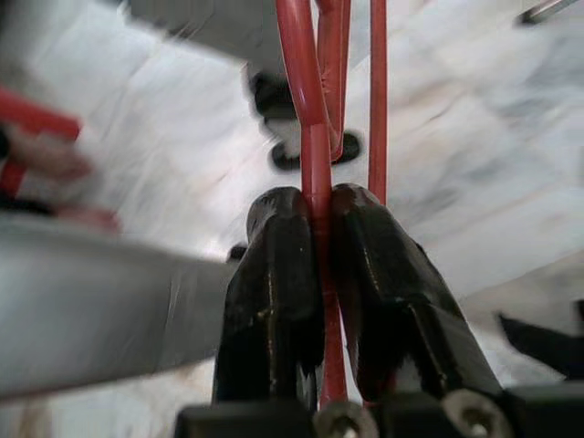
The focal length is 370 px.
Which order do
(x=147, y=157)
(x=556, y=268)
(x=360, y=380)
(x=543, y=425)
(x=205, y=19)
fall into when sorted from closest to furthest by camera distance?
(x=543, y=425) < (x=360, y=380) < (x=205, y=19) < (x=556, y=268) < (x=147, y=157)

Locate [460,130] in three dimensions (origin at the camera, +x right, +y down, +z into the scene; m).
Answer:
(0.330, -0.166, 0.727)

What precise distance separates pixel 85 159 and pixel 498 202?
3.196ft

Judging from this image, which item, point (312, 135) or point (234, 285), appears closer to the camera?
point (234, 285)

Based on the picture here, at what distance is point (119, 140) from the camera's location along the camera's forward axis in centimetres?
93.9

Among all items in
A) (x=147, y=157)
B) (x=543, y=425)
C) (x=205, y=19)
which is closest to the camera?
(x=543, y=425)

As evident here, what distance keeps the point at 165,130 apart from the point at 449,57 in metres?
0.660

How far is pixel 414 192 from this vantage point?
72.6 cm

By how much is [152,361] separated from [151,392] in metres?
0.718

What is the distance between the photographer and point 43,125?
0.959m

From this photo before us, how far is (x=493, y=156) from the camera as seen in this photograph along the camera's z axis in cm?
70.5

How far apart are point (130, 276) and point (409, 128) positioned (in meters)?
0.667

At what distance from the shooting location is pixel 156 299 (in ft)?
0.710

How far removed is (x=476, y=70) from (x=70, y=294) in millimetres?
806

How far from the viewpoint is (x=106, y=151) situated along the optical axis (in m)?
0.940

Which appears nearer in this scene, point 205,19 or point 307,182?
point 307,182

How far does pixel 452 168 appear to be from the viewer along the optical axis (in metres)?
0.718

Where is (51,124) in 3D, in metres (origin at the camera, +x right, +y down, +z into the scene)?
(-0.631, -0.236, 0.969)

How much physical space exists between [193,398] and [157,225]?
38.9cm

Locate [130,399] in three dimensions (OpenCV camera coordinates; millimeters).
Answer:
(-363, 415, 833)

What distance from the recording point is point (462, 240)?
27.22 inches

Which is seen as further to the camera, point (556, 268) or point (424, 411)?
point (556, 268)

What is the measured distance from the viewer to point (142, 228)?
2.868ft
